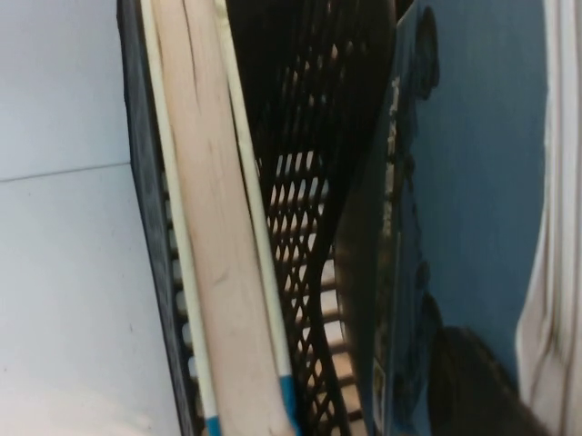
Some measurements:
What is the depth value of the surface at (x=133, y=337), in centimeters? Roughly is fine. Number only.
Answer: 42
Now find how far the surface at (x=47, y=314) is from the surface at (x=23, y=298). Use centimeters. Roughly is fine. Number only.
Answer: 2
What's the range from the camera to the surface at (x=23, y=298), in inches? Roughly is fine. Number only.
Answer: 16
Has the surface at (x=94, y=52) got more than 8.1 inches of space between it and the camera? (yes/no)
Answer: Yes
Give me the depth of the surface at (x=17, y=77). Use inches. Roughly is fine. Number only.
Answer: 18
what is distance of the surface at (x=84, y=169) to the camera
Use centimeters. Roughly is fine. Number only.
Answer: 46
